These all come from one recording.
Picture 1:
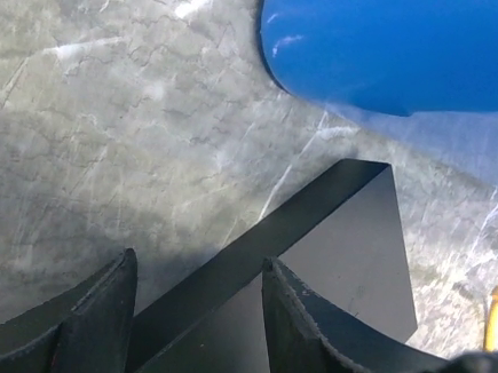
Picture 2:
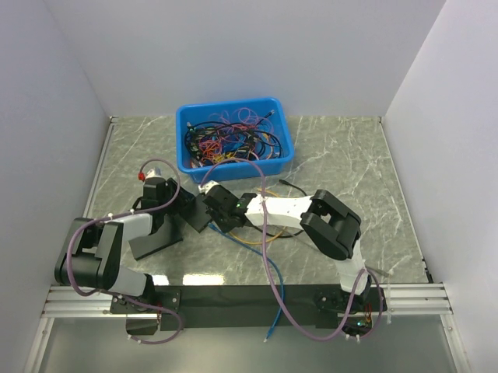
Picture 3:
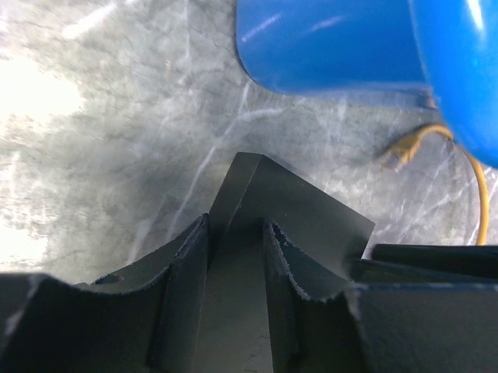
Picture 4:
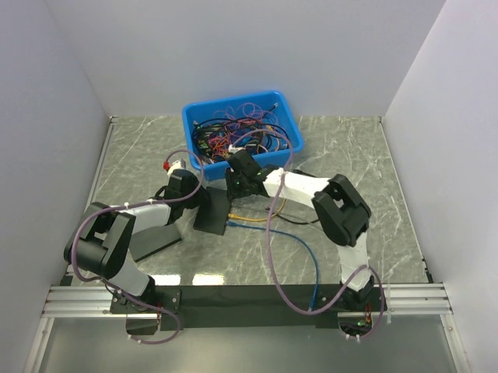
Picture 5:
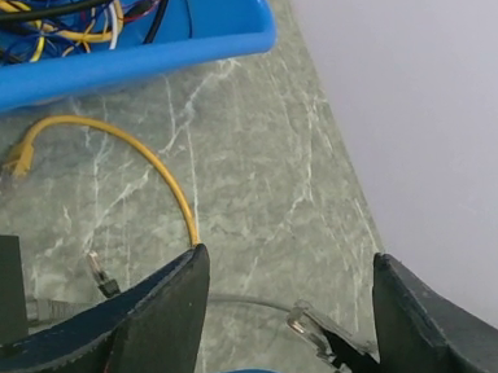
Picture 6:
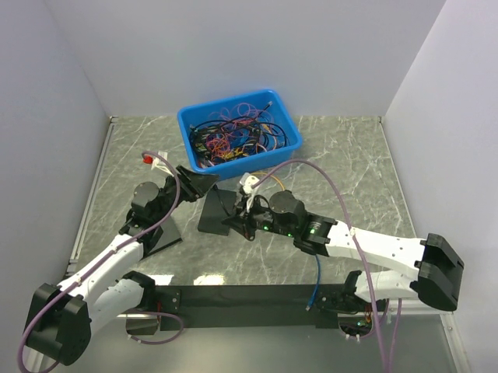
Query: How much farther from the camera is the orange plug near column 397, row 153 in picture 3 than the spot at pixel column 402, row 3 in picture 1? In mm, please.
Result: 110
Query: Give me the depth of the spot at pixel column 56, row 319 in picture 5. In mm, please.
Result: 326
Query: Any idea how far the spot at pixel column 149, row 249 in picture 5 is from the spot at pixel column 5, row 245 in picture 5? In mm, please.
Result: 131
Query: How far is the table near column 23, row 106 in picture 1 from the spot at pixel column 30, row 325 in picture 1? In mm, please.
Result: 67
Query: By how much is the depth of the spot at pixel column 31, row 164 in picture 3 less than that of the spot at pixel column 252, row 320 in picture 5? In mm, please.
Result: 360
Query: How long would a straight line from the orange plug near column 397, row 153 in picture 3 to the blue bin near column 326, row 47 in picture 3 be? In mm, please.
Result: 157
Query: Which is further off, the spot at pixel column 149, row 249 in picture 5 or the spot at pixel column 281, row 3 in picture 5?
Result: spot at pixel column 281, row 3 in picture 5
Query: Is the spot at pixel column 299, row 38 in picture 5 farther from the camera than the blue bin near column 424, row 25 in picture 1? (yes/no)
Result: yes
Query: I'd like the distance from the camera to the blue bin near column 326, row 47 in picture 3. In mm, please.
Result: 99
